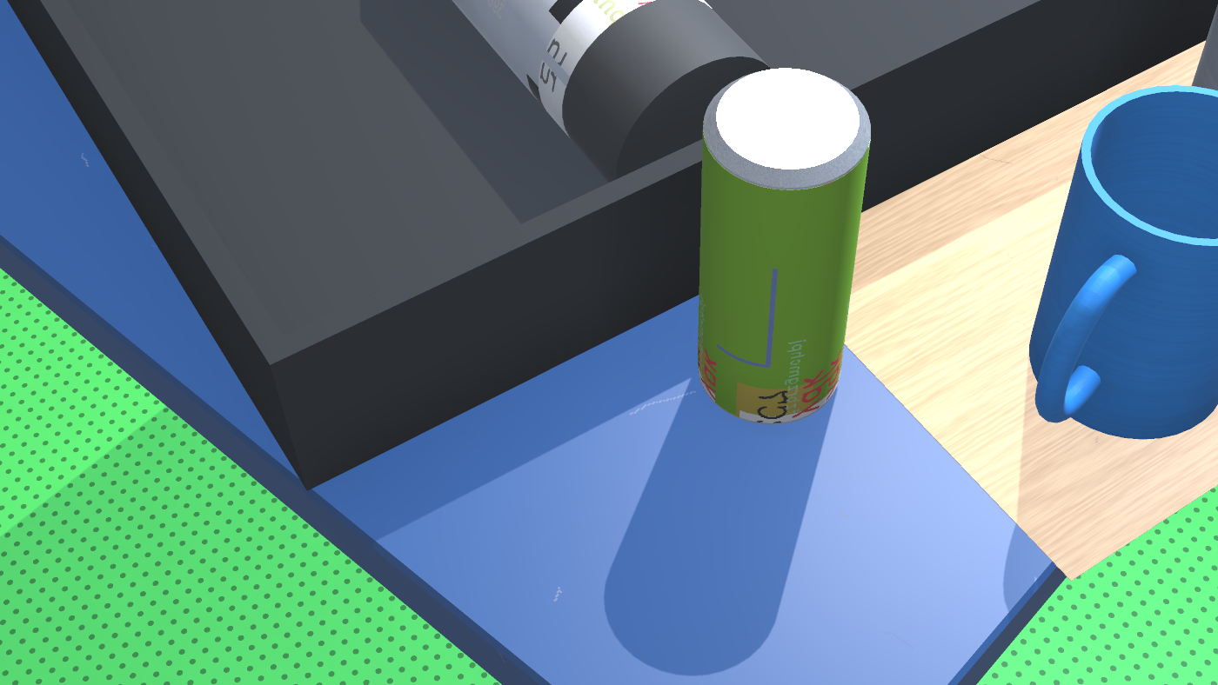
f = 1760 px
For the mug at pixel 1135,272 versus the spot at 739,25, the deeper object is the spot at 739,25.
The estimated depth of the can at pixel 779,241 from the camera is 0.559 m.
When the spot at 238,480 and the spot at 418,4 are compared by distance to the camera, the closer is the spot at 418,4.
